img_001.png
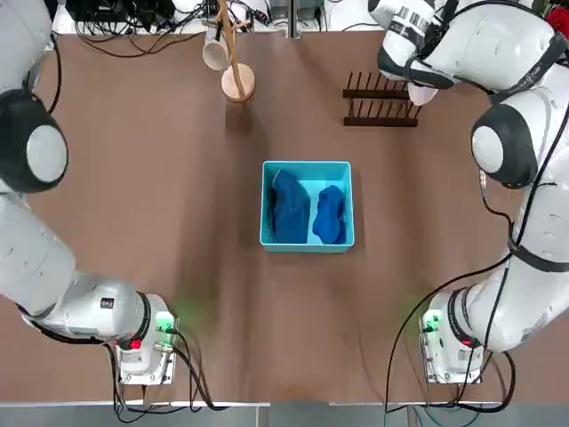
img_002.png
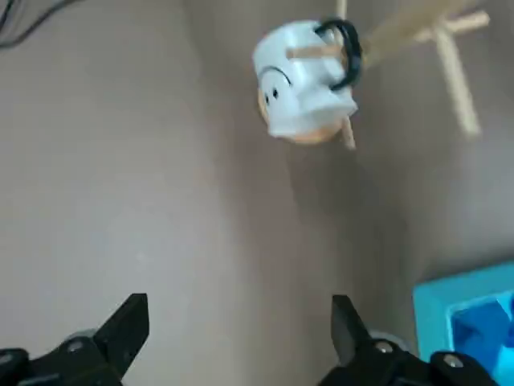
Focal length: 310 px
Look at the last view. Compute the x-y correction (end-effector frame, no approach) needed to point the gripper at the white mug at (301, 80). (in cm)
right by 4.5 centimeters / up by 14.0 centimeters
